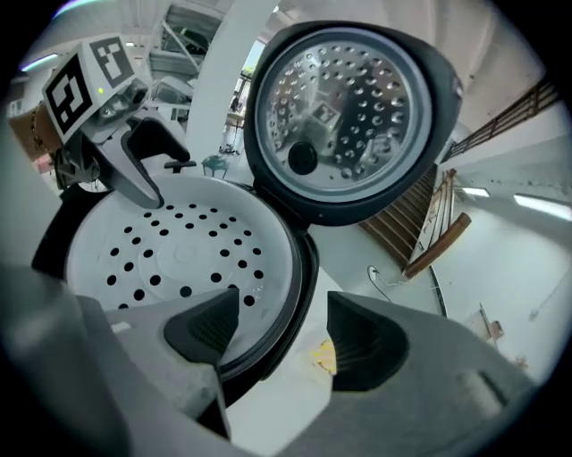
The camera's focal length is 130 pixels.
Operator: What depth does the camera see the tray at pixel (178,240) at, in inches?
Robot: It's 5.2 in away.
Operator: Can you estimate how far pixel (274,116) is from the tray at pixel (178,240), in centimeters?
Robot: That's roughly 21.7 cm.
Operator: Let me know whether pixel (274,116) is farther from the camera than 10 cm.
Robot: Yes.
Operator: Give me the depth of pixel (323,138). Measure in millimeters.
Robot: Depth: 148 mm.
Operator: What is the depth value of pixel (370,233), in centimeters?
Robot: I'd say 201.9 cm.
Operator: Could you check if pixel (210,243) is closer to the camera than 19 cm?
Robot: Yes.
